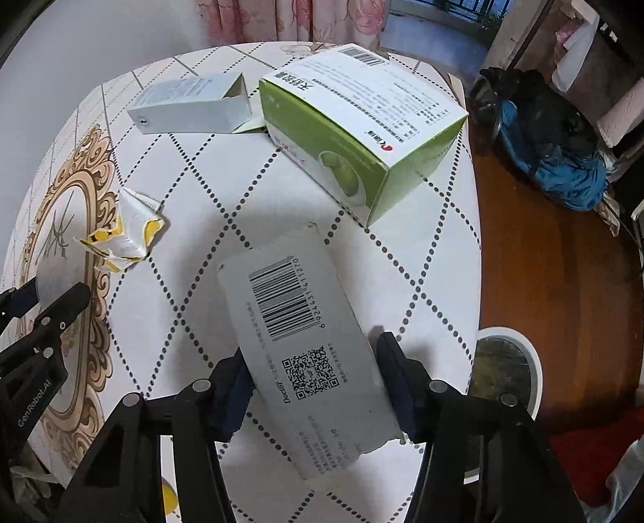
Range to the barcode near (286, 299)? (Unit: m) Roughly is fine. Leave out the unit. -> 0.09
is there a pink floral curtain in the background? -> yes, there is
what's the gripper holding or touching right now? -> it's got a white package with a printed label between its jaws.
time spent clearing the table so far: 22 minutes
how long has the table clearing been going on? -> 22 minutes
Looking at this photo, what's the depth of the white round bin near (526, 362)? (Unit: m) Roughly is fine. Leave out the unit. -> 0.28
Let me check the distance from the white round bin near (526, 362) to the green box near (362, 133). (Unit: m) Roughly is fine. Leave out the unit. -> 0.43
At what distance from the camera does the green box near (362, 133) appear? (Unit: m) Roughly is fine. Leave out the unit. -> 0.09
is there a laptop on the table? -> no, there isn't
